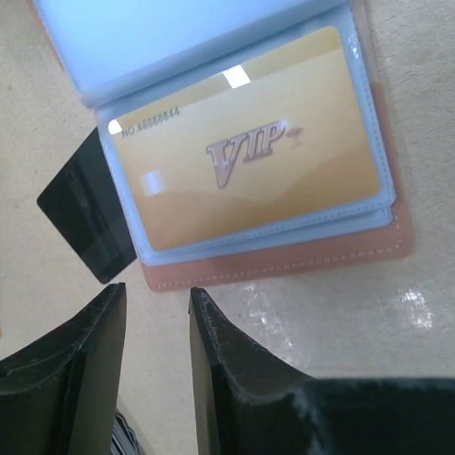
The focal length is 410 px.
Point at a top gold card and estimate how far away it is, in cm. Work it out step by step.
Position in the image: (244, 152)
Endpoints: (126, 175), (359, 109)
Size in pixels = √((359 - 126)² + (175 - 109)²) = 242 px
Actual size ≈ 8.5 cm
Distance = focal length · actual size / size in pixels = 410 · 8.5 / 242 = 14.4 cm
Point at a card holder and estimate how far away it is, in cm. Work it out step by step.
Position in the image: (297, 229)
Endpoints: (114, 179), (375, 112)
Size in pixels = √((375 - 114)² + (179 - 112)²) = 269 px
Actual size ≈ 9.6 cm
Distance = focal length · actual size / size in pixels = 410 · 9.6 / 269 = 14.6 cm
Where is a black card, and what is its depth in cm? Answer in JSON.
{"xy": [79, 199], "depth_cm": 18.9}
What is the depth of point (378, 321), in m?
0.151
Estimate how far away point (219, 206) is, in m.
0.150
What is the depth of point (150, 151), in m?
0.153
